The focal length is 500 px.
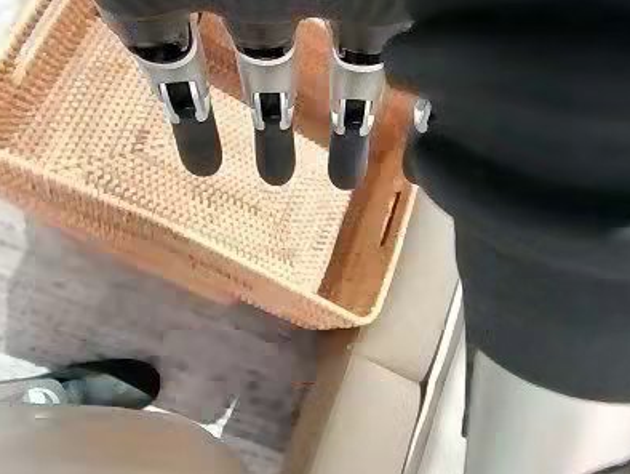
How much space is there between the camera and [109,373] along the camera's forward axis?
21.00 inches

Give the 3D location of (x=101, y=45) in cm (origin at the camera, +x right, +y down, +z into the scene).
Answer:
(-21.5, -19.1, 51.4)

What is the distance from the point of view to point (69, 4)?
43.1 centimetres

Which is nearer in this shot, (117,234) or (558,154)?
(558,154)

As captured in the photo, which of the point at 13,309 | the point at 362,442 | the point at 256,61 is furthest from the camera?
the point at 13,309

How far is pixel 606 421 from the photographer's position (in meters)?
0.061

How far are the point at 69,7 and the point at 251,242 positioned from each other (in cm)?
26.3

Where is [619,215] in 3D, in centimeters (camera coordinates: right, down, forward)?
(3.0, -0.2, 5.0)

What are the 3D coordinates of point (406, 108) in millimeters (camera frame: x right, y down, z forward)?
(98, -136, 545)

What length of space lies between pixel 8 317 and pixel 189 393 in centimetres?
21.6

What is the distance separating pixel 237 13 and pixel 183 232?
0.337 m

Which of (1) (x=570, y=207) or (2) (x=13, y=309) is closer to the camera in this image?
(1) (x=570, y=207)

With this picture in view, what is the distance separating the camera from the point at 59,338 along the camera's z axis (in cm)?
54.4

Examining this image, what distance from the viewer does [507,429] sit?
0.224 ft

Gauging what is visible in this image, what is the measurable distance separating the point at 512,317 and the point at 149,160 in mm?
497

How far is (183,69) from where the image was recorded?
0.133 metres

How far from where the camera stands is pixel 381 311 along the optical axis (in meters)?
0.466

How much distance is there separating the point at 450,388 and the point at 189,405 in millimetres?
323

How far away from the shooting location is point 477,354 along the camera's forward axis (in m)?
0.070

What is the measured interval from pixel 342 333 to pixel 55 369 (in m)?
0.325

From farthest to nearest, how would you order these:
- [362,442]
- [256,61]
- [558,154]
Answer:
[362,442] → [256,61] → [558,154]

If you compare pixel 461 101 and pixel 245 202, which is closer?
pixel 461 101

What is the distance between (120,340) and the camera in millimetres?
568
